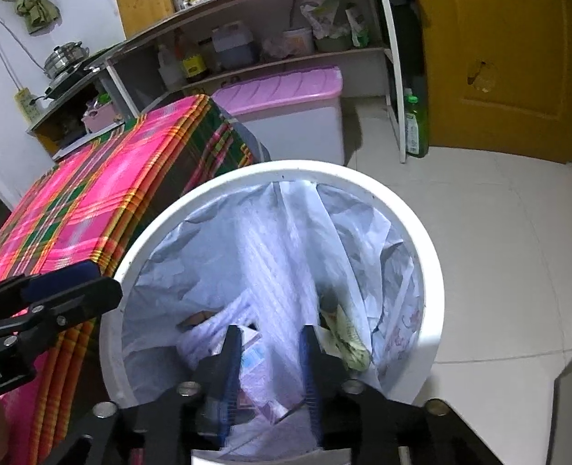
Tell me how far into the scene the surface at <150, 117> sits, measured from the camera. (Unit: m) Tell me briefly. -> 0.424 m.
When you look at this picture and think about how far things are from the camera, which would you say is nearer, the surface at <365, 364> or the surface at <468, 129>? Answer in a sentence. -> The surface at <365, 364> is nearer the lens.
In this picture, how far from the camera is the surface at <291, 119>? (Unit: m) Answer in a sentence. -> The surface at <291, 119> sits about 0.864 m away.
